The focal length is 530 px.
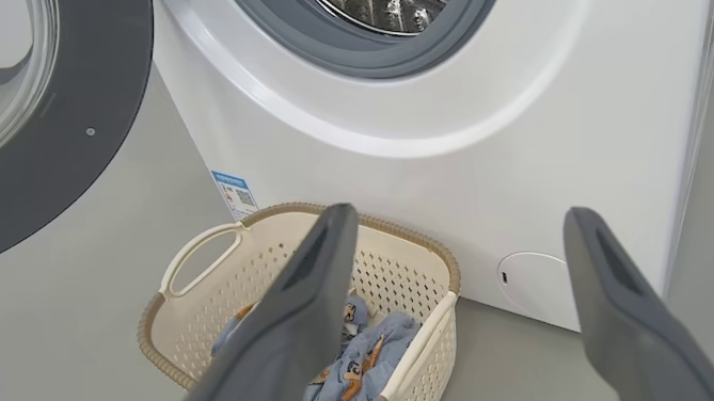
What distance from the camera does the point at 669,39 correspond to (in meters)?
0.295

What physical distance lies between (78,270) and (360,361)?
1.734 feet

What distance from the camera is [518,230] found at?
0.484 metres

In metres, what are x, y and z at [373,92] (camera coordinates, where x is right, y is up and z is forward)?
(0.014, 0.103, 0.504)

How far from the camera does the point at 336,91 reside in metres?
0.530

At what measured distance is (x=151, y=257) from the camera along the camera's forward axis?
842mm

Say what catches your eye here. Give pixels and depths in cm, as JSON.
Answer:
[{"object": "basket", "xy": [402, 390], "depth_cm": 41.3}]

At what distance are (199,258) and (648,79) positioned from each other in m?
0.474

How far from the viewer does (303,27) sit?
0.515 meters

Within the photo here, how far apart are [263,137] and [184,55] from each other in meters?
0.122

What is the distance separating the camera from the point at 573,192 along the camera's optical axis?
0.417m

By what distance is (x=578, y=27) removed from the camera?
32.8cm

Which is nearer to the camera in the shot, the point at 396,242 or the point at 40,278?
the point at 396,242

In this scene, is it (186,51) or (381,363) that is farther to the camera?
(186,51)

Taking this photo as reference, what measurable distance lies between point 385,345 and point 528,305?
0.494 feet

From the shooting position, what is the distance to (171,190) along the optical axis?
97.7cm

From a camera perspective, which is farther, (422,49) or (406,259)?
(406,259)

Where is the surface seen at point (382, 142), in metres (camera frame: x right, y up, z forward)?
(0.025, 0.058, 0.529)
